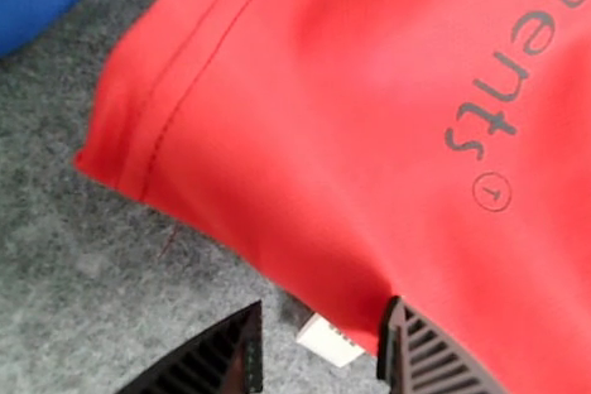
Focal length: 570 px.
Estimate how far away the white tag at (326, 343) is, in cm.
15.5
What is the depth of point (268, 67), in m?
0.14
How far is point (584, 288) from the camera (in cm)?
15.2
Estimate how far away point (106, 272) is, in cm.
14.4
